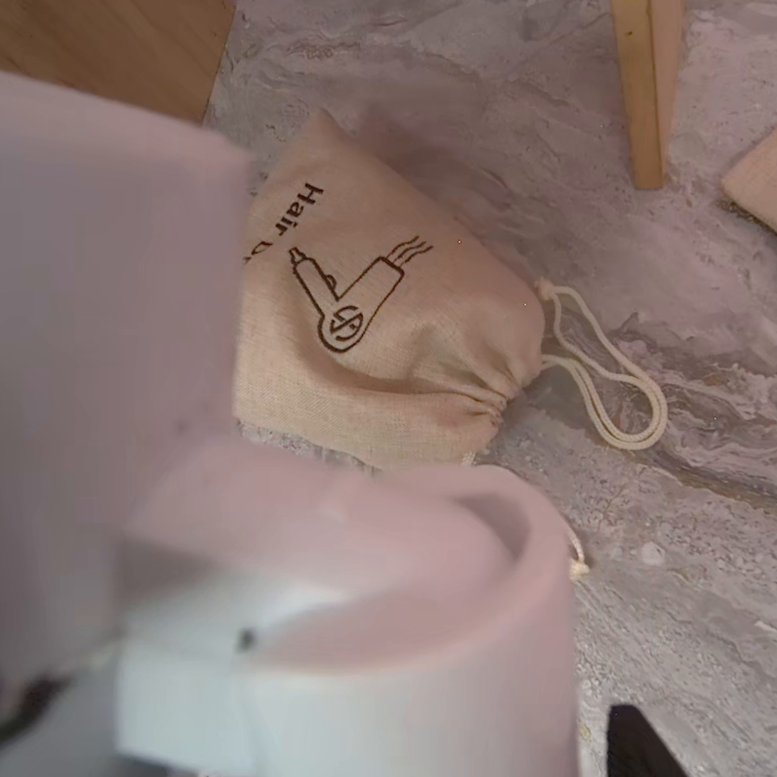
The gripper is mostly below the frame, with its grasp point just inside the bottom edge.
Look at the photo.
What left-right and up-down translation of the end effector aligns it with the beige pouch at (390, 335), leaving depth alone?
(A) left by 3.6 centimeters and up by 1.0 centimeters
(B) right by 3.6 centimeters and up by 1.0 centimeters

(A) left by 3.6 centimeters and up by 1.0 centimeters

teleop check: sideways distance from claw to the beige drawstring at (627, 441)?
(A) left by 8.0 centimeters
(B) right by 8.0 centimeters

(B) right by 8.0 centimeters

What's the along-axis gap between the gripper tips and the beige drawstring at (627, 441)?
(A) 10.2 centimeters
(B) 18.1 centimeters

(B) 18.1 centimeters

How far ahead of the fingertips is the beige pouch, measured along the gripper's pointing direction?
(A) 18.6 centimeters
(B) 26.6 centimeters
(C) 13.0 centimeters
(D) 38.1 centimeters

(A) 18.6 centimeters

